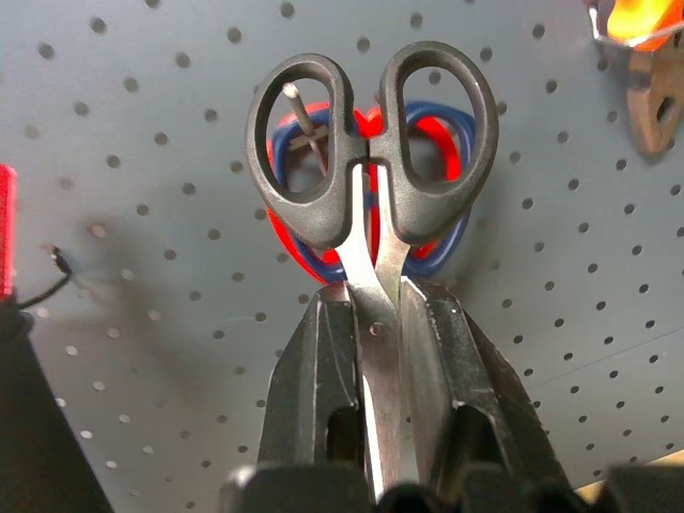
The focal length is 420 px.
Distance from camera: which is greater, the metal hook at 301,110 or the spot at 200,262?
spot at 200,262
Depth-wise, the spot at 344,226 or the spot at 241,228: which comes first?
spot at 344,226
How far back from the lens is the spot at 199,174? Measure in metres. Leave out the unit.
0.197
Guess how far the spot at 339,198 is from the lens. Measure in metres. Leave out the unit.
0.097
